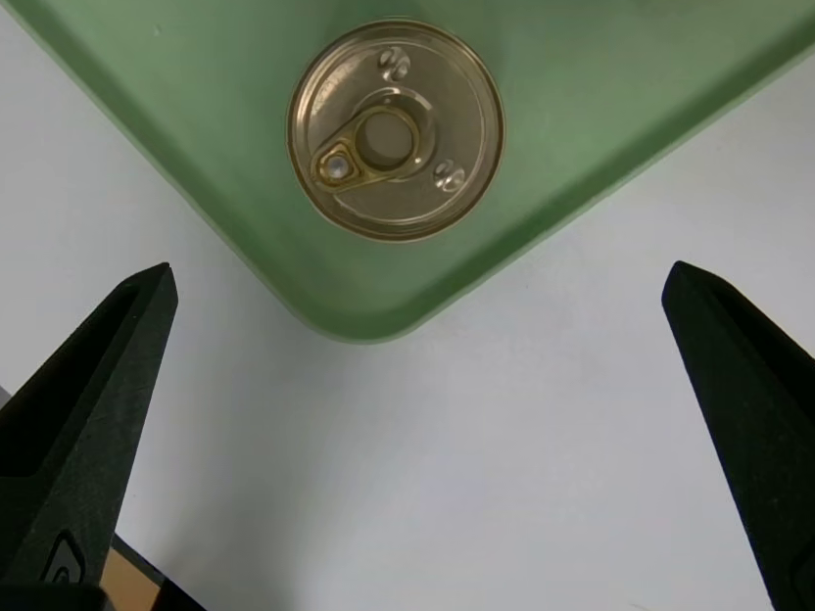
(1) depth from camera for the tin can
Solution: From the lens, the tin can is about 189 mm away.
(2) Would you mind estimating how wide the tin can is?
Solution: For the tin can, the width is 64 mm.
(3) Depth estimate for the green tray, please.
Solution: The green tray lies at roughly 207 mm from the camera.
